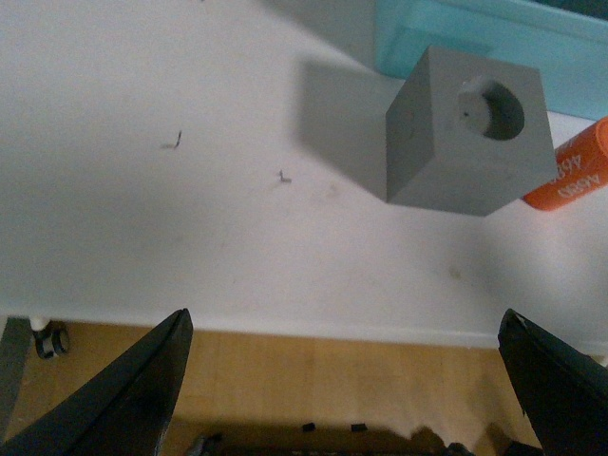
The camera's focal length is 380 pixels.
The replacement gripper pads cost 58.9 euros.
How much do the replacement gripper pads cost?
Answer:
The replacement gripper pads cost 58.9 euros.
How broad is the round-recess cube at (470,131)?
Answer:
about 12.7 centimetres
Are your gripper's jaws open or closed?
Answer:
The jaws are wide open.
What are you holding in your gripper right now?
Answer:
Nothing; the gripper is empty.
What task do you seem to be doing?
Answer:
Reaching for objects on a table
